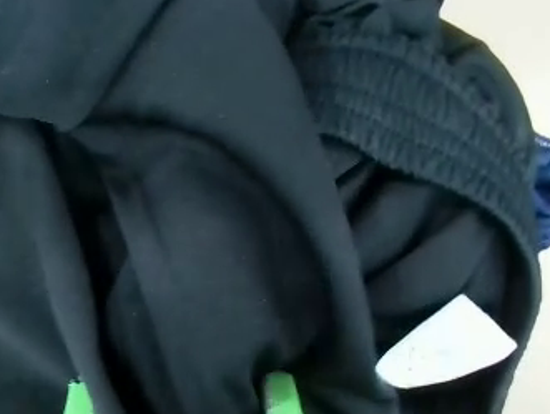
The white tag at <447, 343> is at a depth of 14.3cm.
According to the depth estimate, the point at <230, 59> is 12.4cm from the camera.
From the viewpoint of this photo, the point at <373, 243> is 13.9cm away.
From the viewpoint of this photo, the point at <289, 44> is 15.1cm away.
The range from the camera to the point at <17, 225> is 13.2cm.
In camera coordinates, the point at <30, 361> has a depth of 13.2cm.
